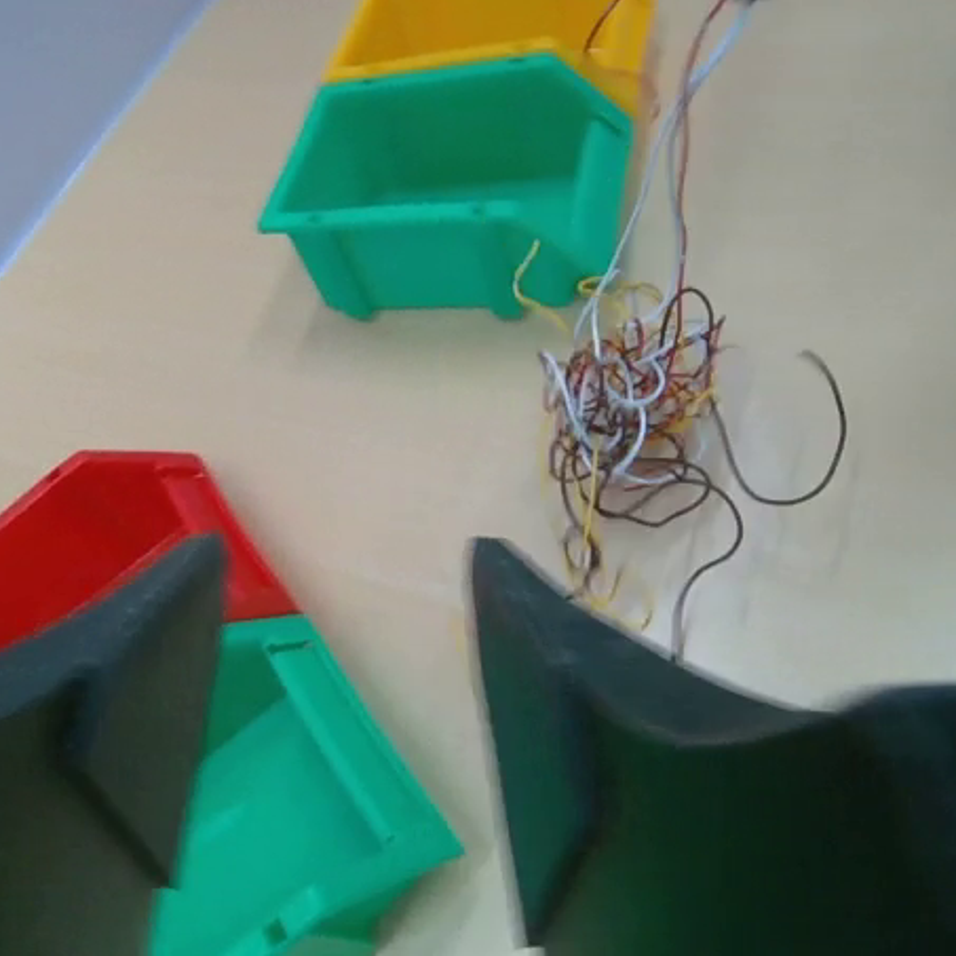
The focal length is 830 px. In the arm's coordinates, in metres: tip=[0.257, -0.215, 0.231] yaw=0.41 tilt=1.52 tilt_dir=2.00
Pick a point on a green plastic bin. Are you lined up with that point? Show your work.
Green plastic bin: pixel (421, 184)
Going straight down, the gripper lands at: (560, 813)
Offset right in the picture ~ -0.034 m
Offset up in the picture ~ 0.376 m
Picture right, in the arm's axes = (cos(yaw), sin(yaw)) = (cos(0.41), sin(0.41)) = (0.917, 0.399)
Picture up, in the arm's axes = (-sin(yaw), cos(yaw)) = (-0.399, 0.917)
Move = offset right * picture right + offset up * picture up = -0.034 * (0.917, 0.399) + 0.376 * (-0.399, 0.917) = (-0.181, 0.331) m
Target = tip + move = (0.257, -0.215) + (-0.181, 0.331) = (0.076, 0.116) m
Length of the move = sqrt((-0.181)**2 + 0.331**2) = 0.377 m
Lined up (within 0.02 m)? 0.377 >= 0.02, so no
